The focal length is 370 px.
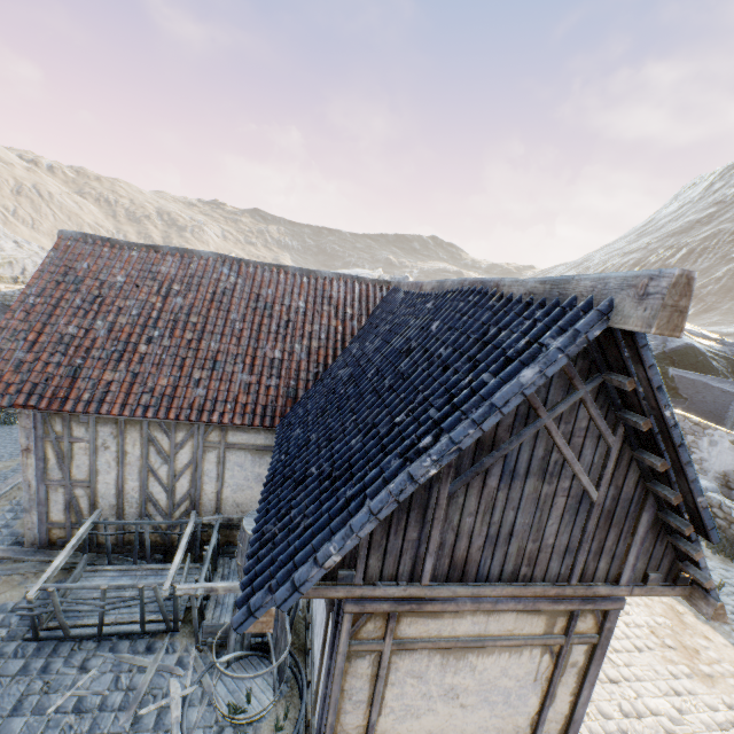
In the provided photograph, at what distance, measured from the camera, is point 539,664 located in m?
3.97

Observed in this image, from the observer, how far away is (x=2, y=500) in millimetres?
8211

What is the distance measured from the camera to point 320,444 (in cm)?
471

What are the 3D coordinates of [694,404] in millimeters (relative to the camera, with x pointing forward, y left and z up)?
(15305, -13655, -1554)

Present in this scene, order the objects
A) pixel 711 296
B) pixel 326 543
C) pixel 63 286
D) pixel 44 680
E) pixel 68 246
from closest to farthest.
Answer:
pixel 326 543
pixel 44 680
pixel 63 286
pixel 68 246
pixel 711 296

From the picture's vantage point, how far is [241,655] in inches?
220

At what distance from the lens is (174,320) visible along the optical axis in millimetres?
7785

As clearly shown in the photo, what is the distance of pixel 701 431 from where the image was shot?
1282 centimetres

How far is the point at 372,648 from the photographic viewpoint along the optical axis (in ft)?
11.6

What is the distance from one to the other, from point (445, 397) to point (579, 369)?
1206 millimetres

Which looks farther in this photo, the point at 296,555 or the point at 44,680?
the point at 44,680

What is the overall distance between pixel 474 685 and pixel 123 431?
666cm

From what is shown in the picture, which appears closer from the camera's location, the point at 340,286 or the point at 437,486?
the point at 437,486

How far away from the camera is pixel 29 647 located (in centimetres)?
535

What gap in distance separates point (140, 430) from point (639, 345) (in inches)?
298

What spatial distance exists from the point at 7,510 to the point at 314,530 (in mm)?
8919

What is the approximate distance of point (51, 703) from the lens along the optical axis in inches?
186

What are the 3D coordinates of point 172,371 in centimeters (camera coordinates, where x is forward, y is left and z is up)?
(712, 377, -8)

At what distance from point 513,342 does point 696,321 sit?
8031 cm

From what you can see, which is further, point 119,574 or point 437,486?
point 119,574

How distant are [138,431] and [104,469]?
978 millimetres

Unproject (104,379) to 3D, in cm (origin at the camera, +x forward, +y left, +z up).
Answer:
(677, 483, -22)

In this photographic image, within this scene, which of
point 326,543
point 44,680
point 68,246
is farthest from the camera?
point 68,246
